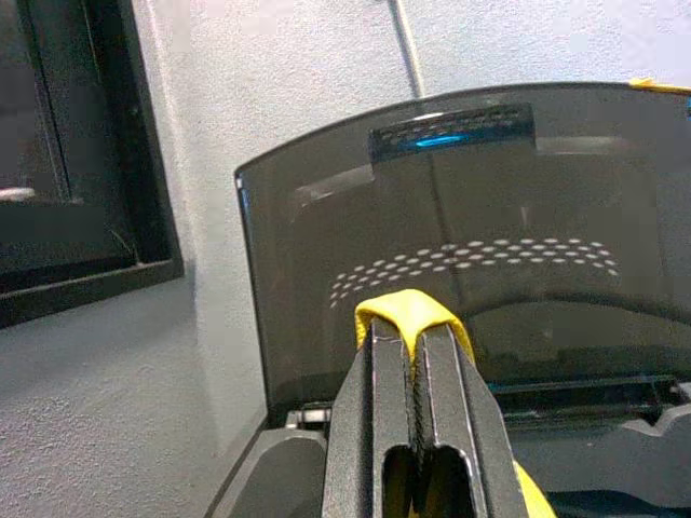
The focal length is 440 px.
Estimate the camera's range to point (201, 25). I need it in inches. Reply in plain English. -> From the viewpoint of this photo, point (201, 25) is 25.7 inches away.
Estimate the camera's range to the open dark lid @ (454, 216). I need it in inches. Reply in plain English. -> From the viewpoint of this photo, the open dark lid @ (454, 216) is 16.8 inches away.
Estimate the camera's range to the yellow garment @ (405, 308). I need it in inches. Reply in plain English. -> From the viewpoint of this photo, the yellow garment @ (405, 308) is 3.8 inches away.
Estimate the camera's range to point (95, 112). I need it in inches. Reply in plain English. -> From the viewpoint of this photo, point (95, 112) is 21.5 inches away.
